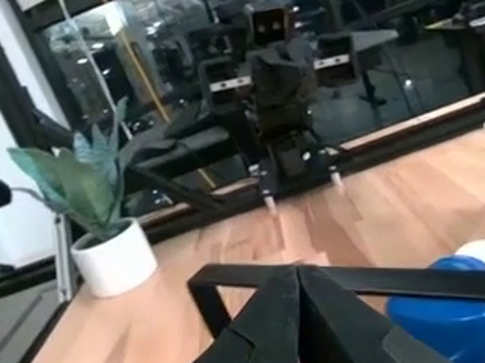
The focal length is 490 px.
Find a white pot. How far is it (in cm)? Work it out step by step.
Location: (116, 262)
Edge pixels: (84, 275), (148, 242)
Size in pixels = sqrt((148 - 84)**2 + (275 - 242)**2) = 72 px
Actual size ~ 9.3 cm
Depth = focal length * actual size / size in pixels = 490 * 9.3 / 72 = 63.3 cm
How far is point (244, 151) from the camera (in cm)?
111.7
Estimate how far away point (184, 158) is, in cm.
109.2
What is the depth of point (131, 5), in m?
3.346
